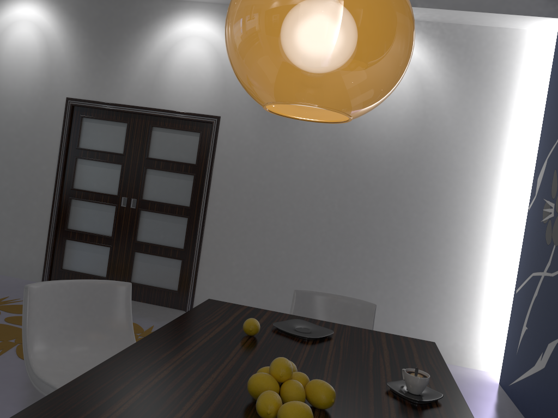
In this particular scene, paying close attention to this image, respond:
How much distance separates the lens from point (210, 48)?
498 cm

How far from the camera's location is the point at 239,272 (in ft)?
16.2

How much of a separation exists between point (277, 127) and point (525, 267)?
2.59 m

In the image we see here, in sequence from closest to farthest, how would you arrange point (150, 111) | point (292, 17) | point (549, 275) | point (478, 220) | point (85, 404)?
point (292, 17), point (85, 404), point (549, 275), point (478, 220), point (150, 111)

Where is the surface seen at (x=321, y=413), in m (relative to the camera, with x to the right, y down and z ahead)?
(0.12, 0.57, 1.33)

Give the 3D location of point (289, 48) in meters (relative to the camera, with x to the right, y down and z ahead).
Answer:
(0.02, -0.26, 0.78)

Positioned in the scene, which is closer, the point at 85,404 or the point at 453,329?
the point at 85,404

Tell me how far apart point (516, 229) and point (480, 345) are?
113cm

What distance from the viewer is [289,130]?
4.84m

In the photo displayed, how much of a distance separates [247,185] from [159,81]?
1452mm

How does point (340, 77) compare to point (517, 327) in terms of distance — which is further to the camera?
point (517, 327)

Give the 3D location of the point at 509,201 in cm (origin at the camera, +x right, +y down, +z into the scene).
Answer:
(214, -7, 449)

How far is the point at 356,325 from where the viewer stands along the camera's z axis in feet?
9.45

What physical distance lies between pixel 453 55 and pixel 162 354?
409 centimetres

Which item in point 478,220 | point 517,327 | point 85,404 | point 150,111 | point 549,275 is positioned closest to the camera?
point 85,404

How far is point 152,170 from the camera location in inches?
202

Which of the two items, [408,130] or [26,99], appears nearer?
[408,130]

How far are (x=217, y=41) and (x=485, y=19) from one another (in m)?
2.57

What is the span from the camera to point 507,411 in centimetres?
363

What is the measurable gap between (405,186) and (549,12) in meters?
1.91

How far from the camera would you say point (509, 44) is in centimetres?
448

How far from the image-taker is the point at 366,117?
4.71 metres

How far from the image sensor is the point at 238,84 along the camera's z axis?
16.2 feet
